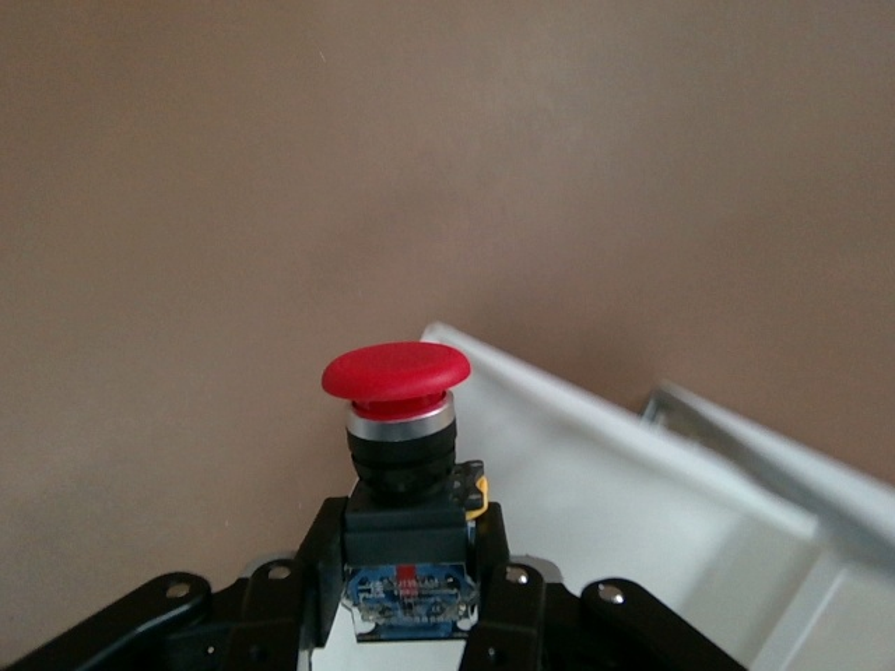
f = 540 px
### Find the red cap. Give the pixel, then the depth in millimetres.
[396, 373], 138 millimetres

